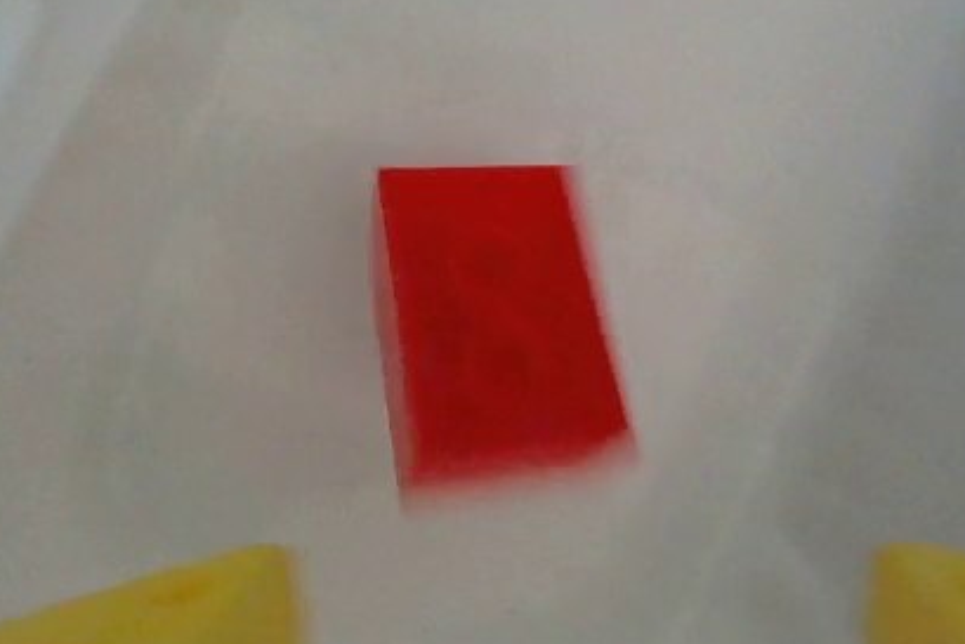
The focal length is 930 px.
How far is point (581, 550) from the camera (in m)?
0.187
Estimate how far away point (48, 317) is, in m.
0.156
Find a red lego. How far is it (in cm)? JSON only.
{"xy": [501, 383], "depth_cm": 13.2}
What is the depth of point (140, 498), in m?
0.162
